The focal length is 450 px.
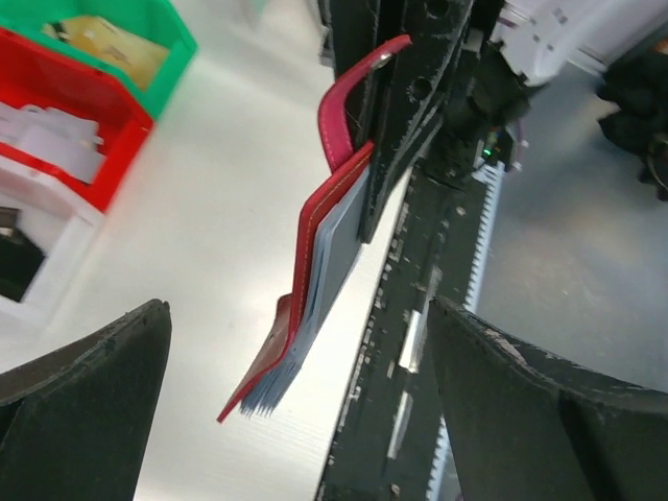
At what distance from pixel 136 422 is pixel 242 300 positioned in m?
0.373

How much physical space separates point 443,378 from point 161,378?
0.084 metres

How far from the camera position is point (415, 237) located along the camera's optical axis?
58.2 centimetres

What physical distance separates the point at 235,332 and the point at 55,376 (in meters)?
0.397

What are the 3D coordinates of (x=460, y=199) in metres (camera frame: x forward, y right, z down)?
(0.624, 0.170, -0.069)

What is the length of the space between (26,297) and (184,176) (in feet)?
0.674

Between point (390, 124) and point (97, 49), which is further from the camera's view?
point (97, 49)

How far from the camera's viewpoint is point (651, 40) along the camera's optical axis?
769 millimetres

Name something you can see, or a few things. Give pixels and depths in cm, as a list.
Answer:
- credit cards (335, 256): 17.8 cm
- green bin (167, 31): 50.9 cm

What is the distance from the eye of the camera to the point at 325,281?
174 mm

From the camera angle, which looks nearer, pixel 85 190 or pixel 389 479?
pixel 85 190

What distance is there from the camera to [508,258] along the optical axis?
62.0 centimetres

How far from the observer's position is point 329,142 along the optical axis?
179 millimetres

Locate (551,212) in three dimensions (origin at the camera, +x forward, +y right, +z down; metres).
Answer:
(0.674, 0.314, -0.055)

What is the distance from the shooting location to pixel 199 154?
1.699 feet

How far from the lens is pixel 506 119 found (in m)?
0.567

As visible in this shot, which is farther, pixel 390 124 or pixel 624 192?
pixel 624 192

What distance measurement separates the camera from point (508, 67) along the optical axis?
0.521 meters
